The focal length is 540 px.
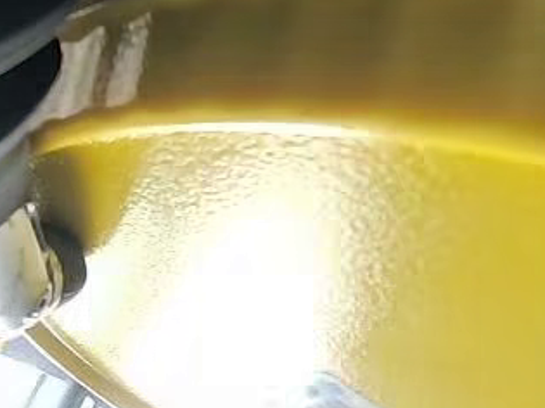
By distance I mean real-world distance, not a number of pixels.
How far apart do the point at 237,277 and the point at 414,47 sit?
73mm

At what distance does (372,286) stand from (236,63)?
0.057m

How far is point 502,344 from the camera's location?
102mm

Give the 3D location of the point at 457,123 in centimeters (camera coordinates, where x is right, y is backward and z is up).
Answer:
(1.6, -5.2, 0.7)

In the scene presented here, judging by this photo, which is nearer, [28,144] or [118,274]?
[28,144]

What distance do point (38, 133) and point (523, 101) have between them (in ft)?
0.200

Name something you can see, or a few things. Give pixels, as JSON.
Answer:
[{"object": "plate", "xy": [409, 310]}]

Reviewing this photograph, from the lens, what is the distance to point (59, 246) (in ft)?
0.398

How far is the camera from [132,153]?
0.098 metres

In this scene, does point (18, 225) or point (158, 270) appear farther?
point (158, 270)

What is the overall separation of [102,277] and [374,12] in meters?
0.107

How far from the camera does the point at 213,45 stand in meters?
0.062

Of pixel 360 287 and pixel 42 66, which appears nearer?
pixel 42 66

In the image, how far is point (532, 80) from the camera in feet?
0.170

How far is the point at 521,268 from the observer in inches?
3.44

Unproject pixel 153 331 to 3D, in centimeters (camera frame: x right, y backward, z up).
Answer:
(-3.5, -15.6, -3.7)

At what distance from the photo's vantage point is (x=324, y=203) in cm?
9.1

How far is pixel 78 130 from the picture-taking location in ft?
0.239
